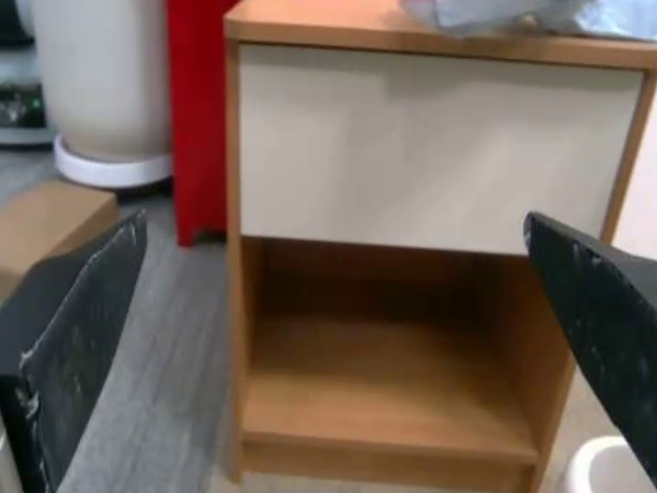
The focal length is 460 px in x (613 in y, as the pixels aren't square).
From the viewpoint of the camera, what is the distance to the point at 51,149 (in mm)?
1274

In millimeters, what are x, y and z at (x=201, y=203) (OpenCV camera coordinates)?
(-274, -69, 961)

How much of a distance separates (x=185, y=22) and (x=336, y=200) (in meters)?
0.541

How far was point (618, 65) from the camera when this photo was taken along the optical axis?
39.1cm

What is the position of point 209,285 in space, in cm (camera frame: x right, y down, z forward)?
(-23.6, 5.8, 88.4)

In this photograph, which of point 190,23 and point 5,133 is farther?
point 5,133

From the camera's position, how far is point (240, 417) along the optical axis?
0.563 m

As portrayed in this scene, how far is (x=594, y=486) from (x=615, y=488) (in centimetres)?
2.2

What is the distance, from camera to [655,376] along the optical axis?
0.283 ft

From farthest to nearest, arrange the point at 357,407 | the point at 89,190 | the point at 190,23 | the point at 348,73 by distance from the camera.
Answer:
the point at 89,190
the point at 190,23
the point at 357,407
the point at 348,73

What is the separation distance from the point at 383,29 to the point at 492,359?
0.462 m

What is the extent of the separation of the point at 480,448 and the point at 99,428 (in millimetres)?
510

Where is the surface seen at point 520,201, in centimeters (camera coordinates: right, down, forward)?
(18.5, -3.3, 45.4)

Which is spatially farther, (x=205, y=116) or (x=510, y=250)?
(x=205, y=116)

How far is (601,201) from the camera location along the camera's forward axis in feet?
1.497

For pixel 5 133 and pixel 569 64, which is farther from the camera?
pixel 5 133

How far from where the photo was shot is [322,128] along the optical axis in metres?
0.417

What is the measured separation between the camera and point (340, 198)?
0.447m

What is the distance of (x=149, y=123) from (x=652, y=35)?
0.914 m

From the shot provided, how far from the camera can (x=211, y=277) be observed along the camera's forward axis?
0.905 m

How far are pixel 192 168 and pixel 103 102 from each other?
0.238 m

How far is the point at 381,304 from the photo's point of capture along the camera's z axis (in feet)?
2.533

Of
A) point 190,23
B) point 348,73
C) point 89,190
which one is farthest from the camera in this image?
point 89,190
